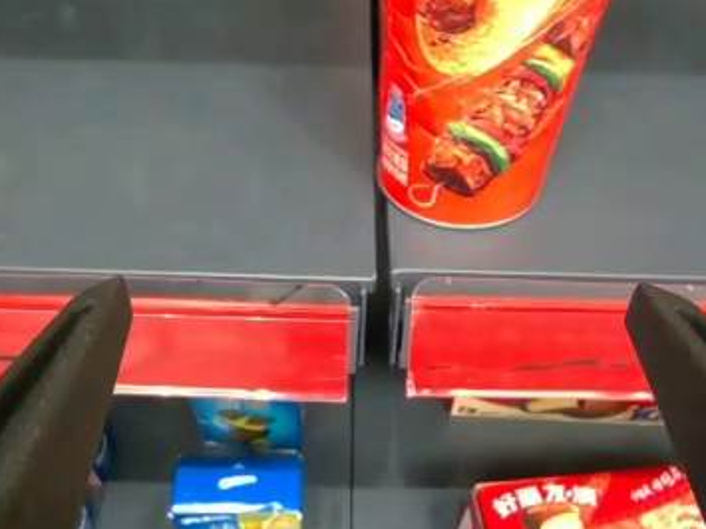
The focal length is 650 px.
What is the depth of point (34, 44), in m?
0.326
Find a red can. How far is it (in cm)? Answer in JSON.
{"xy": [488, 22], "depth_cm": 18.6}
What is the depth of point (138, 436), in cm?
55.5
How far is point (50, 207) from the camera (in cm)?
25.6
